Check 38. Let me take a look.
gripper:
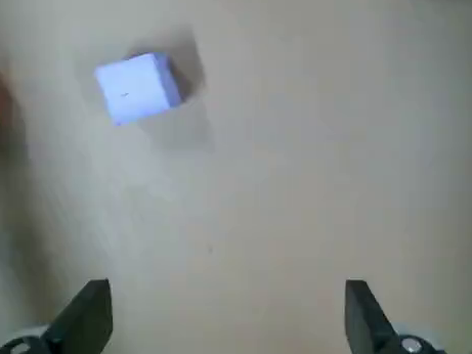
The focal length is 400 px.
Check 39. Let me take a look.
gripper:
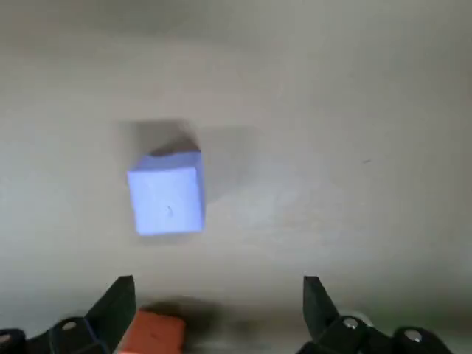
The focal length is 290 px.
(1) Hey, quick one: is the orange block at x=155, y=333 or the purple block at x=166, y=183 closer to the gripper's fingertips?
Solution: the purple block
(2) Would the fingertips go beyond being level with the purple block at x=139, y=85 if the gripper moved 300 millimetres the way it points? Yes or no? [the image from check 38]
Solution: yes
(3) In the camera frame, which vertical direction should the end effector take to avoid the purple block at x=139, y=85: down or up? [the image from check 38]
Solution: down
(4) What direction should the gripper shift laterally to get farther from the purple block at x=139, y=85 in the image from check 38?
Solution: right
